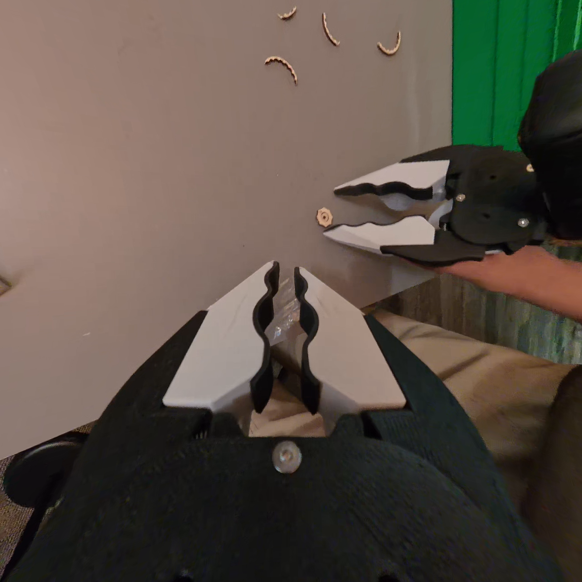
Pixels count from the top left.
**Question:** Range to pixel <223, 91>?
**Answer:** 20.2 centimetres

**Question:** Range to pixel <487, 235>?
**Answer:** 16.9 centimetres

**Question:** Range to pixel <250, 320>?
**Answer:** 9.1 centimetres

**Question:** Range to pixel <544, 297>?
**Answer:** 21.0 centimetres

**Question:** Range to pixel <548, 554>?
**Answer:** 14.6 centimetres

**Question:** Range to pixel <544, 515>?
**Answer:** 15.6 centimetres

**Question:** I'd like the distance from the camera to pixel <259, 56>.
**Answer:** 21.0 centimetres

